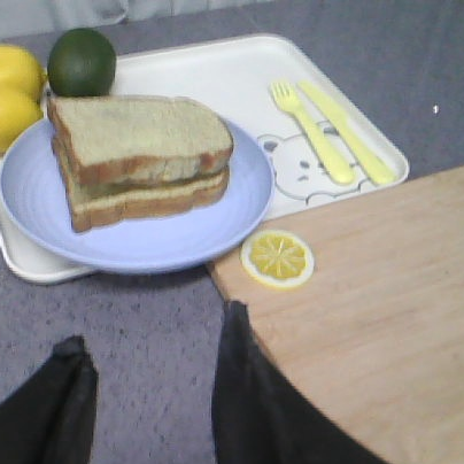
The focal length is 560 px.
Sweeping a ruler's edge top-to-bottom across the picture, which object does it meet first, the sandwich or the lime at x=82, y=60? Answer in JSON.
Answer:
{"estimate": "the lime"}
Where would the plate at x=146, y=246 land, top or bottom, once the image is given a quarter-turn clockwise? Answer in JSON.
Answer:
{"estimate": "top"}
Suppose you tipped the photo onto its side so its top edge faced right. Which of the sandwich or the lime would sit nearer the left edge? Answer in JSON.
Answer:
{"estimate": "the sandwich"}
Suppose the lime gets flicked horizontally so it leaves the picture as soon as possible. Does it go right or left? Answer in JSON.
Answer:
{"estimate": "left"}
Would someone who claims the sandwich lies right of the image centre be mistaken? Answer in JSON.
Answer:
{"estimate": "yes"}
